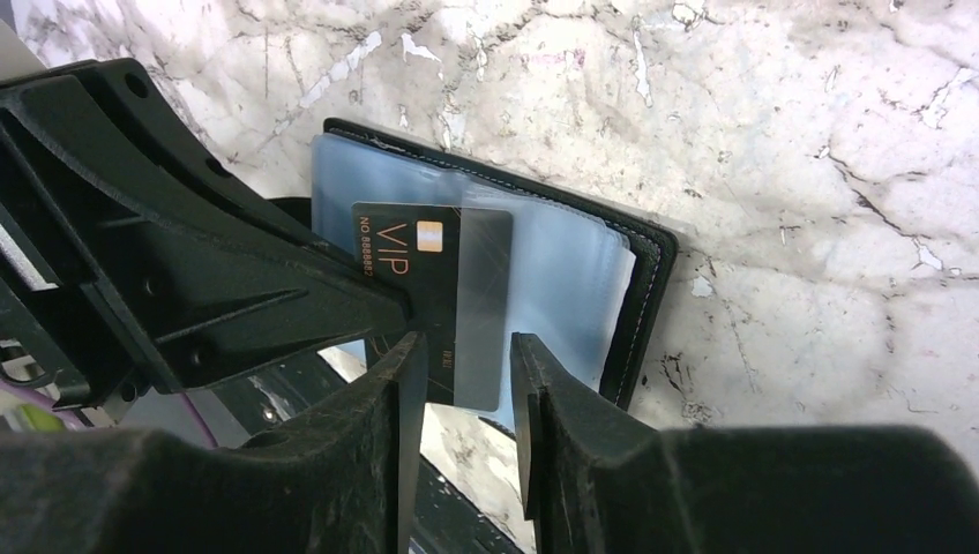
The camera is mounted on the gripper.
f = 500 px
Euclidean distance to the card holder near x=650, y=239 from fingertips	6.0 cm
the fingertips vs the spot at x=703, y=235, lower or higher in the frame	lower
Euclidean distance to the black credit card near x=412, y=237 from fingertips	4.7 cm
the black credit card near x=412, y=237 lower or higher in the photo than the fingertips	higher
